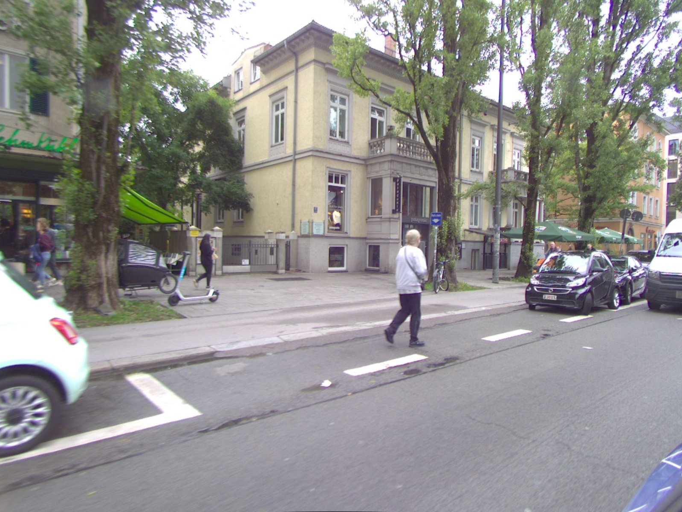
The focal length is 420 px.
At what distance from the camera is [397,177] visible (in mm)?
20436

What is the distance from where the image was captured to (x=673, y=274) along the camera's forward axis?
35.6ft

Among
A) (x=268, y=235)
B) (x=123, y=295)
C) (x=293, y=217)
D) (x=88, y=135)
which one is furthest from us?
(x=293, y=217)

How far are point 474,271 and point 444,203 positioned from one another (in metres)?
9.74

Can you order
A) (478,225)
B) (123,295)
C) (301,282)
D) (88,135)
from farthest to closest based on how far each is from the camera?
1. (478,225)
2. (301,282)
3. (123,295)
4. (88,135)

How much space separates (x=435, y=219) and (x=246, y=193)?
12.3 metres

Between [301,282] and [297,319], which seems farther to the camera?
[301,282]

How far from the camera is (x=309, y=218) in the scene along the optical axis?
19.5 meters

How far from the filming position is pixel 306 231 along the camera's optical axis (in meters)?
19.7

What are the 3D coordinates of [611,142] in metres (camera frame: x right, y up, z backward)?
(13.22, 5.31, -20.76)

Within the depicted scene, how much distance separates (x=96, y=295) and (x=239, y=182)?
1478cm

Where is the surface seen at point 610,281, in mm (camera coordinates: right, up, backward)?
(7111, -647, -11260)

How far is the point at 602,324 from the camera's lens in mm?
8718

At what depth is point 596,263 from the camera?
11636mm

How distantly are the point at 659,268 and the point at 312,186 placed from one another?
13.2 meters

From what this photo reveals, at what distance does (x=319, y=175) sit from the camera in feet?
64.7

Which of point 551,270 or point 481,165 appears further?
point 481,165

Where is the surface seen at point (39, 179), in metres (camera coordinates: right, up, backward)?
(-8.98, 2.18, -12.43)

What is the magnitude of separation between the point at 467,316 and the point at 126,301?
7.31 meters

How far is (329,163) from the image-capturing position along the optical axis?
20062 millimetres

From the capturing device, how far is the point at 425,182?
22059 millimetres

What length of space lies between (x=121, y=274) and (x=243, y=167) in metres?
15.2

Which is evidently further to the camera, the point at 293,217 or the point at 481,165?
the point at 481,165
